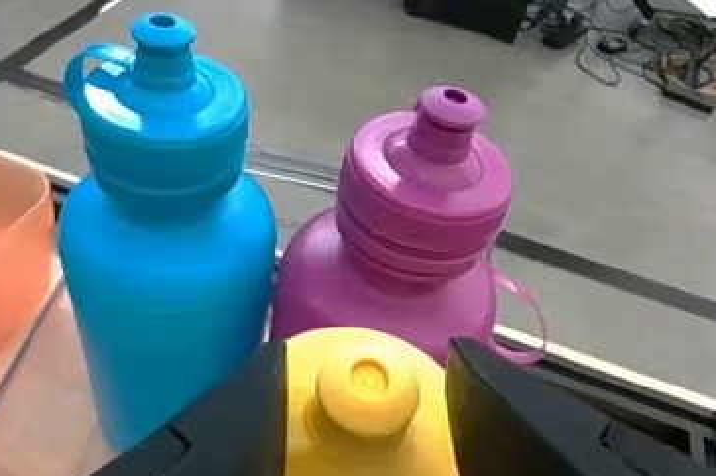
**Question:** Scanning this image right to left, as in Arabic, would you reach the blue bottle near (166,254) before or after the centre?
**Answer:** after

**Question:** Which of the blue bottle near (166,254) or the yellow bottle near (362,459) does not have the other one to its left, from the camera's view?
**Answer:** the blue bottle

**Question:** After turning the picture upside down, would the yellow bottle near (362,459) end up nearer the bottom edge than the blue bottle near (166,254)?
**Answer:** no

